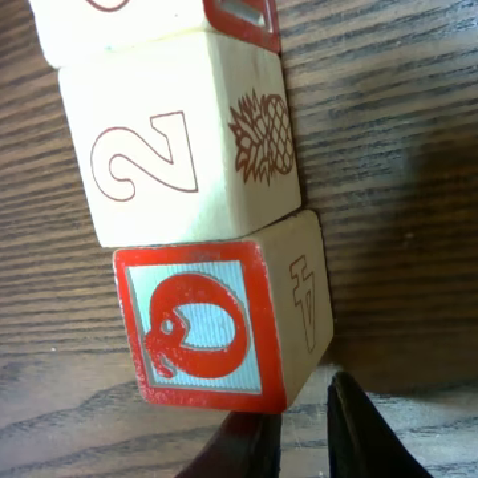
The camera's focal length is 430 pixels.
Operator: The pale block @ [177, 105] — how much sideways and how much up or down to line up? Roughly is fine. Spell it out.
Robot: left by two centimetres and up by six centimetres
